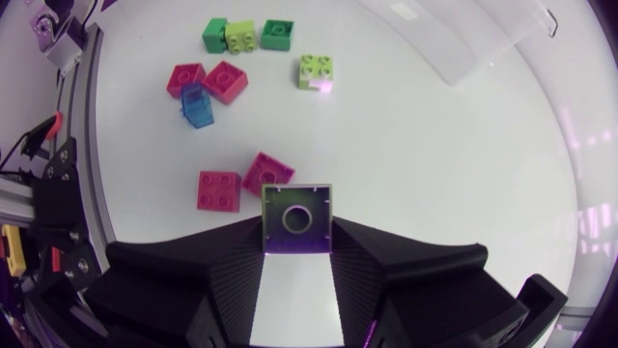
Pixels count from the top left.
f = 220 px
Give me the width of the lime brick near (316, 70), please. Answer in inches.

1.3 in

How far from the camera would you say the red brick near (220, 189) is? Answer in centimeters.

16.3 cm

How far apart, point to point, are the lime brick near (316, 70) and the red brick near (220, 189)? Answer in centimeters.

13.6 cm

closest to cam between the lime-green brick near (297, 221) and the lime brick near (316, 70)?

the lime-green brick

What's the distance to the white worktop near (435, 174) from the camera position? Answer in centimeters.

19.4 cm

